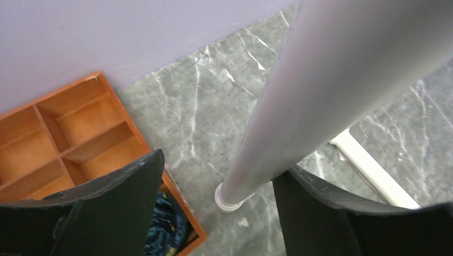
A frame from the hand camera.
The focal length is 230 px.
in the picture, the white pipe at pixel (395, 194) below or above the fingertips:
below
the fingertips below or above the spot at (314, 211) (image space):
above
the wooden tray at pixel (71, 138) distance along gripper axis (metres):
0.107
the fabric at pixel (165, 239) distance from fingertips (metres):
0.117
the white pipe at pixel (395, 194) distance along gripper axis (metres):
0.044
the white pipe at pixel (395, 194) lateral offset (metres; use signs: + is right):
0.228
